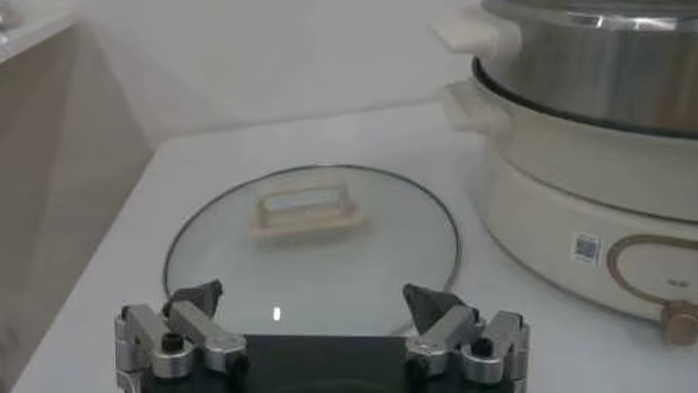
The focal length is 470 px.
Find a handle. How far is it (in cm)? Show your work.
Position in the image: (473, 115)
Endpoints: (455, 129), (484, 99)
Size in the image = √((484 - 455)² + (129 - 99)²) = 42 px
Physical size ≈ 3.3 cm
Distance = focal length · physical size / size in the image = 470 · 3.3 / 42 = 36.9 cm
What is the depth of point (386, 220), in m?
0.47
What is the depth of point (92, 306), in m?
0.42
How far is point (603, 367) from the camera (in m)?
0.30
